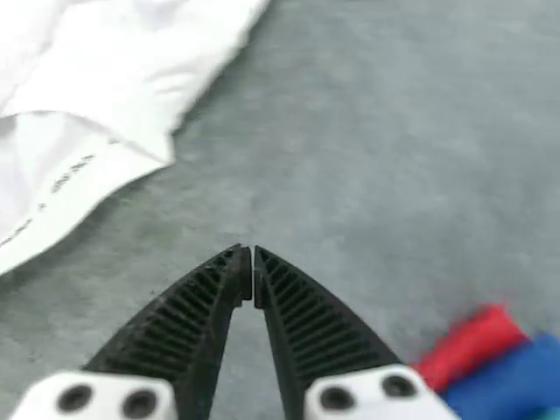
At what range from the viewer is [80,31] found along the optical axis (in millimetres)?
184

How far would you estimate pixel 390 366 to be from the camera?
3.25 inches

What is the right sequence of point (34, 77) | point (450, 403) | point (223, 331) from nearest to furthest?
point (223, 331) → point (34, 77) → point (450, 403)

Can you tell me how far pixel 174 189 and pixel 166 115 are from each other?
0.124 ft

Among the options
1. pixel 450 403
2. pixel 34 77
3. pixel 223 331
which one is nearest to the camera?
pixel 223 331

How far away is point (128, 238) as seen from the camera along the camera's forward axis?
0.211m

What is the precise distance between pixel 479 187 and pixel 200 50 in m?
0.165

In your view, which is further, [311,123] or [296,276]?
[311,123]

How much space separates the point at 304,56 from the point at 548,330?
8.90 inches

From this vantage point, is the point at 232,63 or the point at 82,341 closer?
the point at 232,63

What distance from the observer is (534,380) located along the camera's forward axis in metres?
0.206

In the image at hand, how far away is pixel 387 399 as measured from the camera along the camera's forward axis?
74mm

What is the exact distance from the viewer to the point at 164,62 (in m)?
0.191

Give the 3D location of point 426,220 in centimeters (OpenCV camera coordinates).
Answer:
(8.5, 0.8, 22.4)

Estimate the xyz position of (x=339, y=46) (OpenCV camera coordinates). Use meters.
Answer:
(0.032, -0.078, 0.197)

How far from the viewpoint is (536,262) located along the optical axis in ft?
0.778

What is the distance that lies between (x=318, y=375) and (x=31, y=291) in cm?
19.0

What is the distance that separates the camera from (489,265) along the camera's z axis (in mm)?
235

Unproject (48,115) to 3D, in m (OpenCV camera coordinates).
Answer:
(-0.109, -0.043, 0.192)

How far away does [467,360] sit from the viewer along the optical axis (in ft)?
0.747

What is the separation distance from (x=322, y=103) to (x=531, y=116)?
11.5cm

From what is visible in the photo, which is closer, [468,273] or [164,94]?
[164,94]

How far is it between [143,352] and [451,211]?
0.189 m
